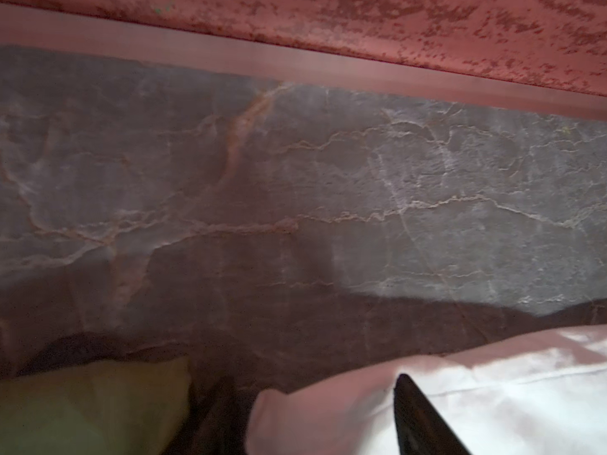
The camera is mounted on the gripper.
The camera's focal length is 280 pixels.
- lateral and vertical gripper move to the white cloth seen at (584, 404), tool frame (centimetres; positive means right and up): [12.0, -3.3]
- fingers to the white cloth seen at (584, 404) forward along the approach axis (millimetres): 17
